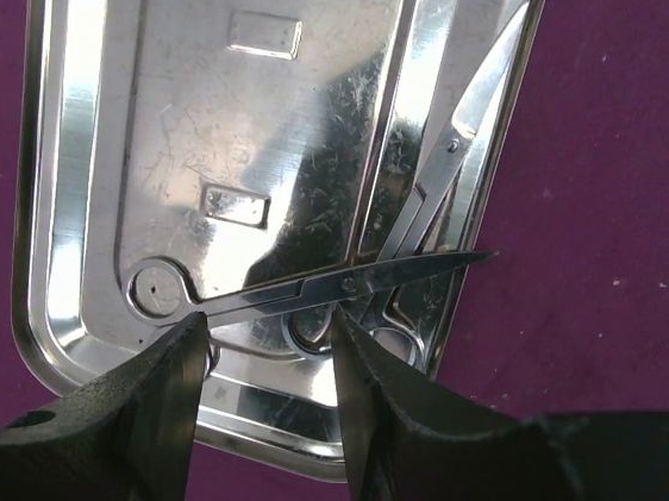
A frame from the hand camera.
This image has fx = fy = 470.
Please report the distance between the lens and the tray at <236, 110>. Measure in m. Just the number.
0.165
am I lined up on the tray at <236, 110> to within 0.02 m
no
